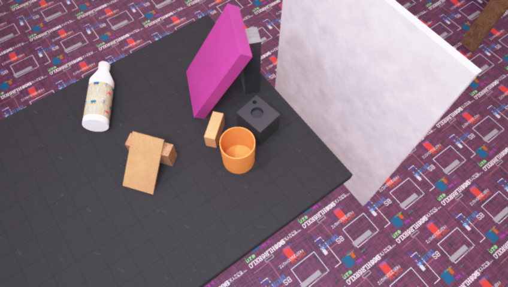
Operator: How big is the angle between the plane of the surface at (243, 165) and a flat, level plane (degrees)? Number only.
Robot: 89
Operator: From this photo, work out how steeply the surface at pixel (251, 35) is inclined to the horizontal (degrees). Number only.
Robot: 0
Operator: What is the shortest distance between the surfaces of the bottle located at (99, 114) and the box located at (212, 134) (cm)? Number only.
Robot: 24.7
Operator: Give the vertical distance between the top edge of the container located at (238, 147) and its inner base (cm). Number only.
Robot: 8.7
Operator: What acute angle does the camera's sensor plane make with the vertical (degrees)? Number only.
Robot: 63
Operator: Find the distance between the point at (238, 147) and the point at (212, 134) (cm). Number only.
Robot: 7.7
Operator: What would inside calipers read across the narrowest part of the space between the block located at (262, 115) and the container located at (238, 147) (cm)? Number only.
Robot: 2.2
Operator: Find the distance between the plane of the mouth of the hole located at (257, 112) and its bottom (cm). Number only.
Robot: 1.3
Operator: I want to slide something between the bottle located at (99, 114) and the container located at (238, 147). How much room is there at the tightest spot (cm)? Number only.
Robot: 29.6
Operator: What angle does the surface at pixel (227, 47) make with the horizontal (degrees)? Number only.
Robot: 59
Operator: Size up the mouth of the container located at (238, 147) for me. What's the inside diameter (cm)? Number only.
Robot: 7.7
